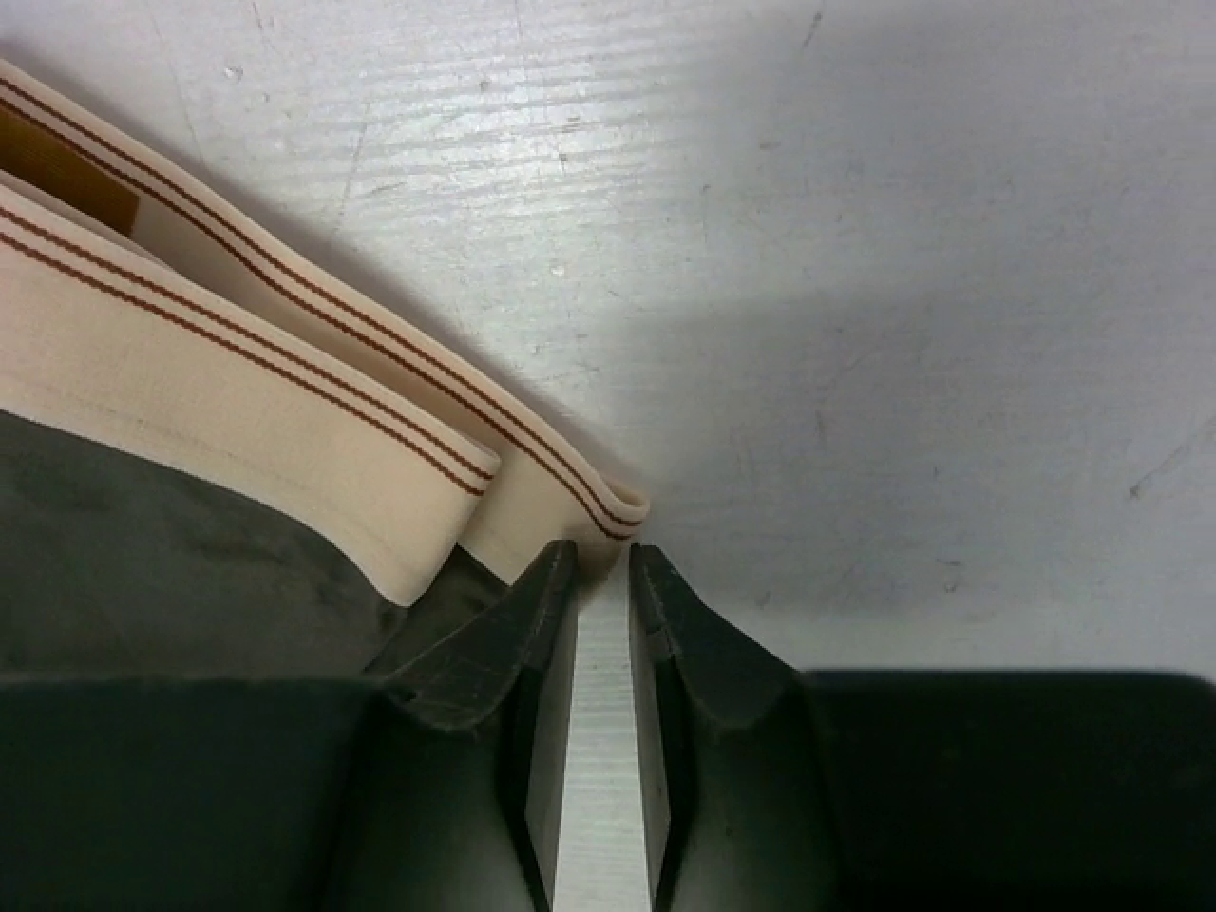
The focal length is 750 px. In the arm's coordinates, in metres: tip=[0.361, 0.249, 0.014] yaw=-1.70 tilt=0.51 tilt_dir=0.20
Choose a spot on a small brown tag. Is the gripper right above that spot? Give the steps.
Small brown tag: at (35, 156)
Spot straight below the gripper: (590, 545)
Error right in the image ≈ -0.100 m
Error up in the image ≈ 0.073 m
Image right, in the arm's axes = (cos(yaw), sin(yaw)) = (cos(-1.70), sin(-1.70)) = (-0.129, -0.992)
Image up, in the arm's axes = (-sin(yaw), cos(yaw)) = (0.992, -0.129)
Move = error right * image right + error up * image up = -0.100 * (-0.129, -0.992) + 0.073 * (0.992, -0.129) = (0.085, 0.090) m
Target = tip + move = (0.361, 0.249) + (0.085, 0.090) = (0.446, 0.339) m
Distance to move = sqrt(0.085^2 + 0.090^2) = 0.124 m
Lined up (within 0.02 m)? 0.124 >= 0.02, so no
